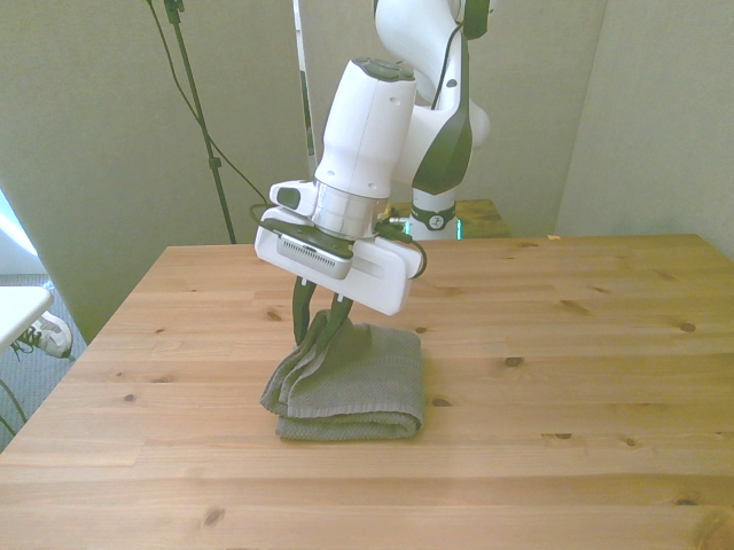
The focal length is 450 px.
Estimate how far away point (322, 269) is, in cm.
53.2
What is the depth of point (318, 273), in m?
0.536
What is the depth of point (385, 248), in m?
0.498
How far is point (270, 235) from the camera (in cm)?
54.8
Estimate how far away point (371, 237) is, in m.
0.513
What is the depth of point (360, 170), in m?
0.462
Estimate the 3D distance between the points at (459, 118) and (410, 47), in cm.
16.2
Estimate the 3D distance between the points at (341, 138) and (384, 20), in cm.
29.1
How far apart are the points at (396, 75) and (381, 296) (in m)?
0.234
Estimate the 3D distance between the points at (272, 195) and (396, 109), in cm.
17.2
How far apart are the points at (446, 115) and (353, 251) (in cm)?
20.8
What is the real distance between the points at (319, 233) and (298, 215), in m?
0.032
